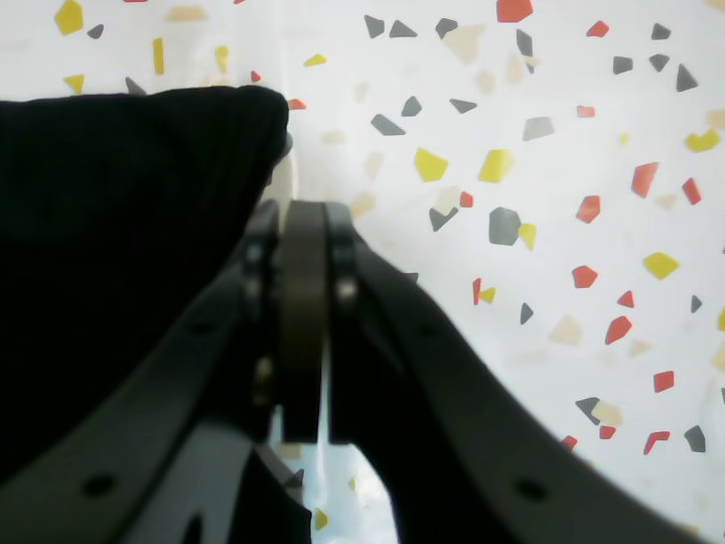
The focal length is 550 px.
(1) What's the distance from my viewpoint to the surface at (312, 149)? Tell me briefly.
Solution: 202 mm.
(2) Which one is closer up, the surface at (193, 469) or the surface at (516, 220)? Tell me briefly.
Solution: The surface at (193, 469) is closest.
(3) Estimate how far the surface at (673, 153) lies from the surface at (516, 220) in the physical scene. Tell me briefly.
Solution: About 66 mm apart.
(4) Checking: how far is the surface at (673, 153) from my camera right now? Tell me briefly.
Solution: It's roughly 221 mm from the lens.
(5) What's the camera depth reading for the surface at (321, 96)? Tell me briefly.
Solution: It's 203 mm away.
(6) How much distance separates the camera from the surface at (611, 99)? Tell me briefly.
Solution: Somewhere near 218 mm.
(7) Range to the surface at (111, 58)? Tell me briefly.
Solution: 192 mm or so.
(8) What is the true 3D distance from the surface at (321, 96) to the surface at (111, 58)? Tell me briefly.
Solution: Approximately 76 mm.
